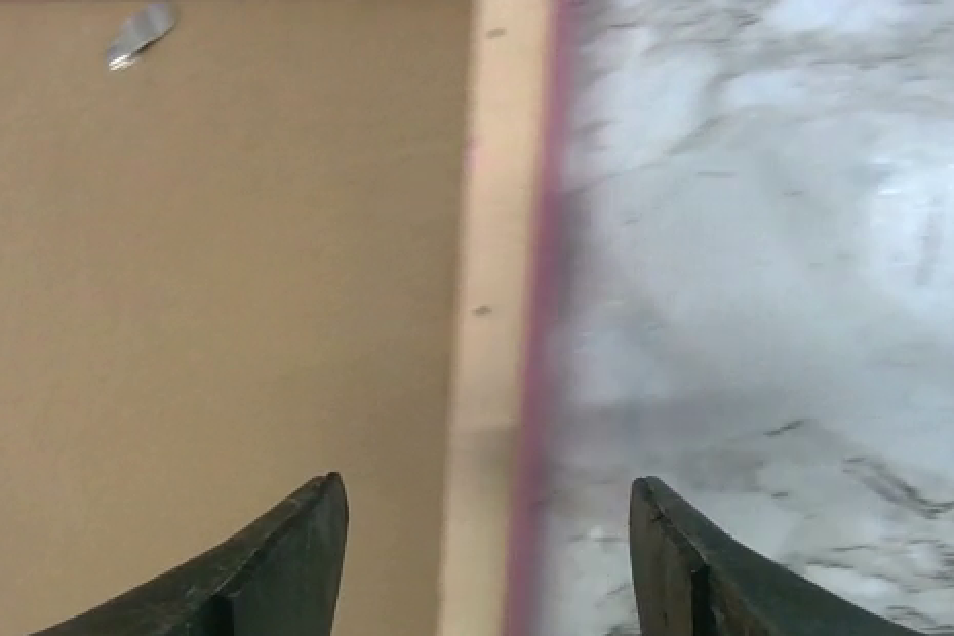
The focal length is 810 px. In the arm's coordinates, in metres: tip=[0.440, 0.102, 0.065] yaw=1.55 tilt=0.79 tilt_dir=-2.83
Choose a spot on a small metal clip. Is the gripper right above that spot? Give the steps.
Small metal clip: pixel (150, 25)
Where the gripper would land: (555, 445)
Error right in the image ≈ -0.098 m
Error up in the image ≈ 0.105 m
Image right, in the arm's axes = (cos(yaw), sin(yaw)) = (cos(1.55), sin(1.55)) = (0.021, 1.000)
Image up, in the arm's axes = (-sin(yaw), cos(yaw)) = (-1.000, 0.021)
Move = error right * image right + error up * image up = -0.098 * (0.021, 1.000) + 0.105 * (-1.000, 0.021) = (-0.107, -0.096) m
Goal = tip + move = (0.440, 0.102) + (-0.107, -0.096) = (0.333, 0.006) m
Length of the move = sqrt((-0.107)^2 + (-0.096)^2) = 0.144 m
Lined up (within 0.02 m)? 0.144 >= 0.02, so no
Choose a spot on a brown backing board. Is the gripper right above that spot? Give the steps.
Brown backing board: pixel (136, 304)
Where the gripper would land: (555, 445)
Error right in the image ≈ -0.111 m
Error up in the image ≈ 0.036 m
Image right, in the arm's axes = (cos(yaw), sin(yaw)) = (cos(1.55), sin(1.55)) = (0.021, 1.000)
Image up, in the arm's axes = (-sin(yaw), cos(yaw)) = (-1.000, 0.021)
Move = error right * image right + error up * image up = -0.111 * (0.021, 1.000) + 0.036 * (-1.000, 0.021) = (-0.038, -0.110) m
Goal = tip + move = (0.440, 0.102) + (-0.038, -0.110) = (0.402, -0.008) m
Length of the move = sqrt((-0.038)^2 + (-0.110)^2) = 0.116 m
Lined up (within 0.02 m)? 0.116 >= 0.02, so no
